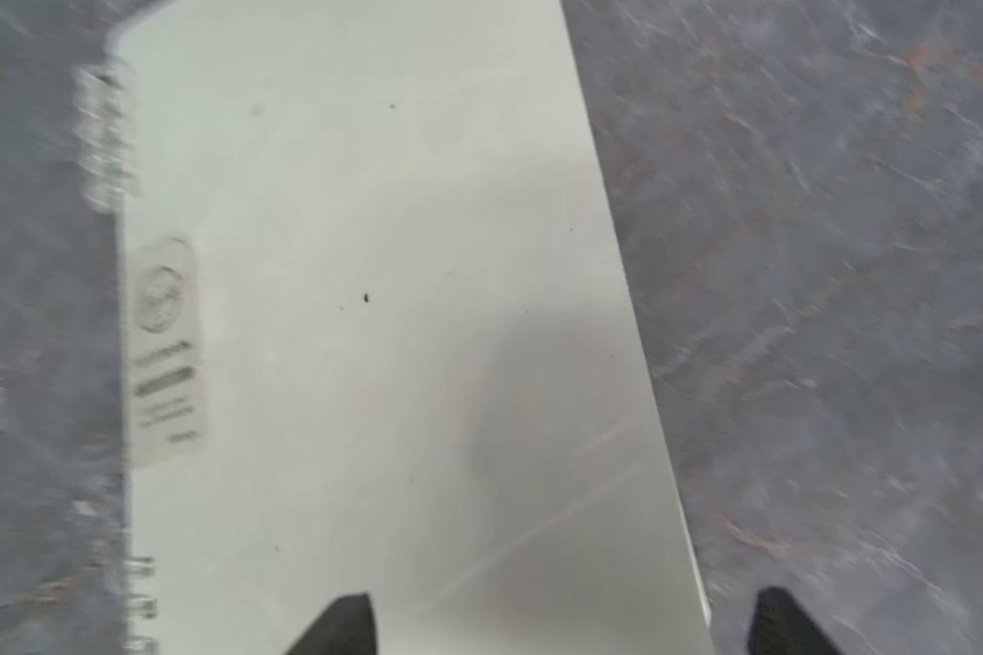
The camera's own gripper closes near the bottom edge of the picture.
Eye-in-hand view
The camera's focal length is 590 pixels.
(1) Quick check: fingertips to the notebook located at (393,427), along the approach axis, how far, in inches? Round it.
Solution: approx. 3 inches
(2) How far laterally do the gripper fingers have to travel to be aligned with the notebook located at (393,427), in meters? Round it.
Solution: 0.05 meters left
